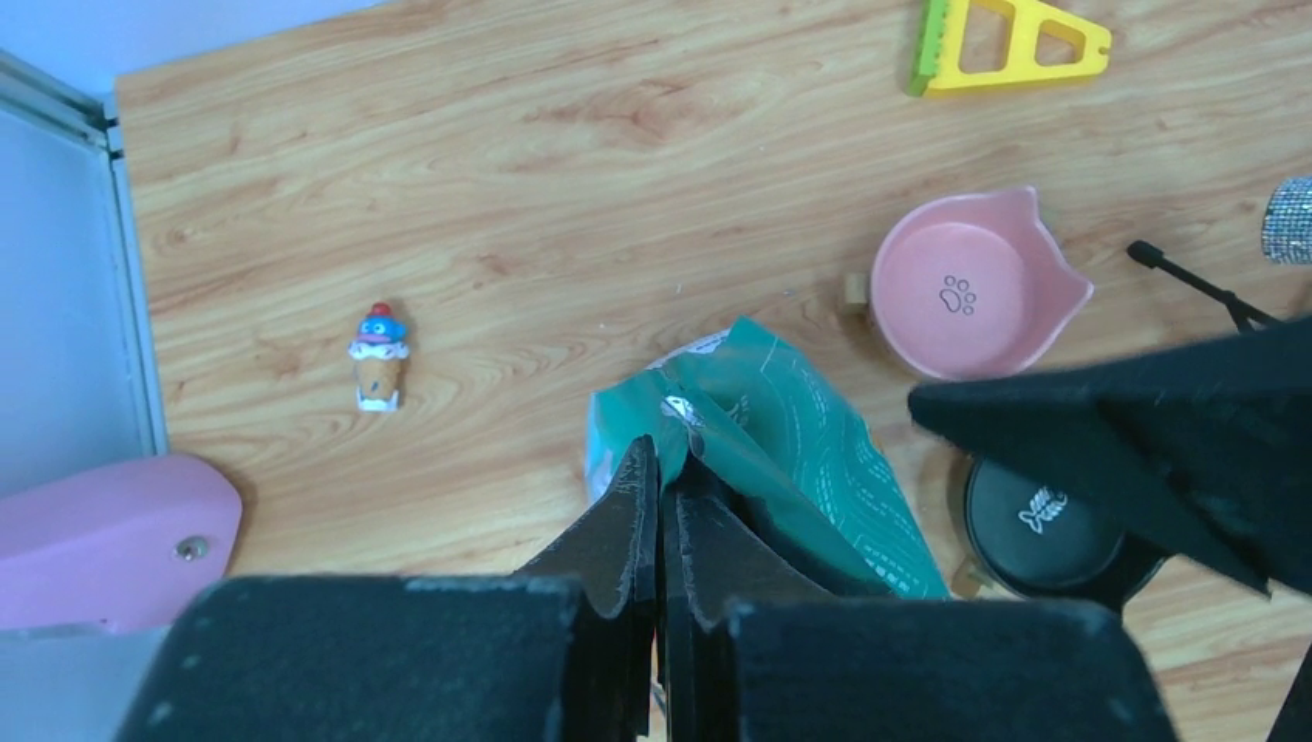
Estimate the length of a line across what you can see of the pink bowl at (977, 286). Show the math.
Actual size ≈ 12.4 cm
Edge pixels: (886, 340), (1053, 238)
Apparent size = √((1053 − 886)² + (340 − 238)²) = 196 px
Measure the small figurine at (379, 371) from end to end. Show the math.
Actual size ≈ 7.9 cm
Edge pixels: (379, 303), (379, 410)
Apparent size = 410 − 303 = 107 px
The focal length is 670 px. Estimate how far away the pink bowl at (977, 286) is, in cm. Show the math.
Distance = focal length × actual size ÷ apparent size = 670 × 12.4 ÷ 196 = 42.4 cm
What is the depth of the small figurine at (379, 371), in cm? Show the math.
Distance = focal length × actual size ÷ apparent size = 670 × 7.9 ÷ 107 = 49.5 cm
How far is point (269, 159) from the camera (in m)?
0.54
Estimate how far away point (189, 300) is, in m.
0.54
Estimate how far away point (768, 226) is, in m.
0.50
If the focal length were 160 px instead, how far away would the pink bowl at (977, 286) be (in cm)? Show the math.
Distance = focal length × actual size ÷ apparent size = 160 × 12.4 ÷ 196 = 10.1 cm
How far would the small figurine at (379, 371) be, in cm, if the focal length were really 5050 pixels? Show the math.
Distance = focal length × actual size ÷ apparent size = 5050 × 7.9 ÷ 107 = 372.9 cm
